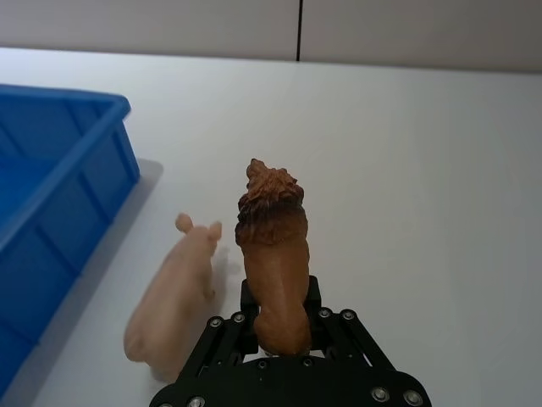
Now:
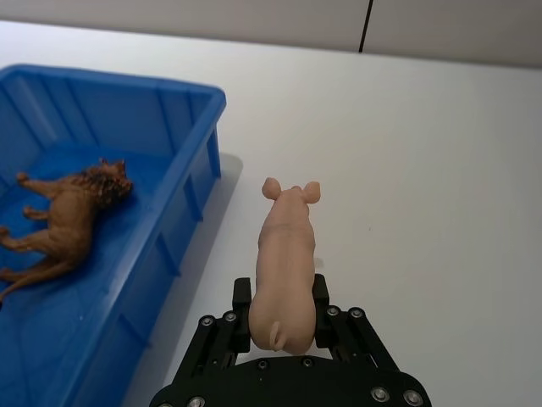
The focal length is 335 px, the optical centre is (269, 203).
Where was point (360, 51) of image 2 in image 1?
[297, 60]
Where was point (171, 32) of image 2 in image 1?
[116, 48]
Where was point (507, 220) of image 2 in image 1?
[415, 212]
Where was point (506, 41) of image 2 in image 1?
[431, 46]
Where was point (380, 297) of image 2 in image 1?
hidden
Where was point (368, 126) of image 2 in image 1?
[292, 129]
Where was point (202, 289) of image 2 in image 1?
[104, 288]
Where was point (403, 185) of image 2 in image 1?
[318, 182]
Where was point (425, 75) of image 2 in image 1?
[354, 79]
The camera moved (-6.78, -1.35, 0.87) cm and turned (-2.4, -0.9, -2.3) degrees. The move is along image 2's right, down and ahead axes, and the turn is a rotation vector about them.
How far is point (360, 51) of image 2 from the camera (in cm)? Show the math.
Match in image 1: (297, 60)
Lens distortion: small
Corrected for the turn = (297, 60) rotated by (2.4, 0.9, 2.3) degrees = (309, 44)
Parallax in x = 309 - 360 = -51 px
Pixels from centre = 309 - 269 = 40 px
Depth = (focal length * move right - pixels from centre * move ahead) / parallax = (335 * (-6.78) - 40 * 0.87) / (-51) = (-2271.3 - 34.8) / (-51) = -2306.1 / (-51) = 45.2 cm
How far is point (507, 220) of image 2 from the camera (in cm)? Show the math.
Match in image 1: (415, 212)
Lens distortion: small
Corrected for the turn = (415, 212) rotated by (2.4, 0.9, 2.3) degrees = (421, 204)
Parallax in x = 421 - 507 = -86 px
Pixels from centre = 421 - 269 = 152 px
Depth = (focal length * move right - pixels from centre * move ahead) / parallax = (335 * (-6.78) - 152 * 0.87) / (-86) = (-2271.3 - 132.24) / (-86) = -2403.54 / (-86) = 27.9 cm
